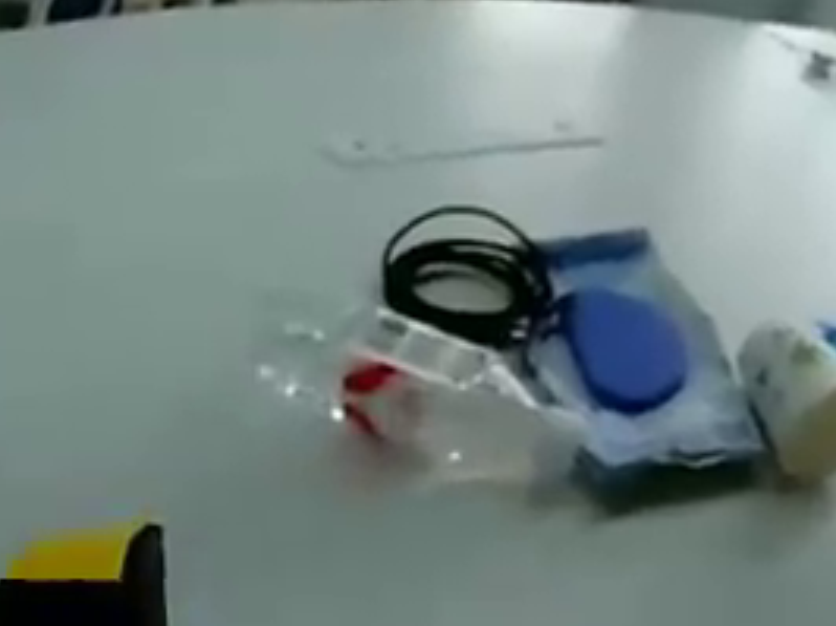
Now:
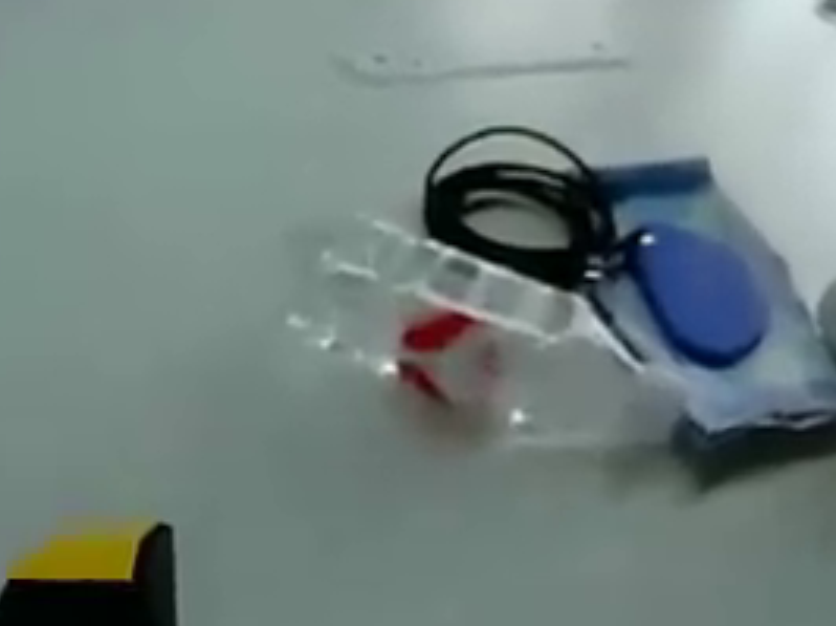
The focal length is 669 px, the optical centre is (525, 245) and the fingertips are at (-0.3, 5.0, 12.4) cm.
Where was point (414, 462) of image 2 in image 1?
[357, 496]
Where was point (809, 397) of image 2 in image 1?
[714, 439]
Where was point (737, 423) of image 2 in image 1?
[633, 459]
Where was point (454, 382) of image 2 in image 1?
[386, 423]
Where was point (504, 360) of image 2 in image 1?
[421, 404]
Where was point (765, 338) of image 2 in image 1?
[683, 386]
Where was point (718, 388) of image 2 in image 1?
[625, 430]
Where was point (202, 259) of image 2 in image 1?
[190, 322]
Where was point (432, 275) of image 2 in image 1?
[367, 333]
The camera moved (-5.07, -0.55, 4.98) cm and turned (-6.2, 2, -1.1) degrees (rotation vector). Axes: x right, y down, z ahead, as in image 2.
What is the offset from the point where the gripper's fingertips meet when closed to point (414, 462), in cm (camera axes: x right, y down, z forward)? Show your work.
Match in image 1: (357, 496)
Lens distortion: too large to triangulate
Depth ≈ 25.7 cm
Right of the camera ≈ -4.5 cm
Down from the camera ≈ 8.7 cm
Offset = (right, down, depth) - fingertips = (-4.5, 8.7, 25.7) - (-0.3, 5.0, 12.4) = (-4.2, 3.7, 13.3) cm
Would the fingertips close on that exact spot? no
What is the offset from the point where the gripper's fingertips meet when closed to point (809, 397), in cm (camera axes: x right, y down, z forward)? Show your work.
Match in image 1: (714, 439)
Lens distortion: too large to triangulate
Depth ≈ 29.6 cm
Right of the camera ≈ 13.7 cm
Down from the camera ≈ 7.3 cm
Offset = (right, down, depth) - fingertips = (13.7, 7.3, 29.6) - (-0.3, 5.0, 12.4) = (14.0, 2.3, 17.2) cm
Would the fingertips close on that exact spot? no
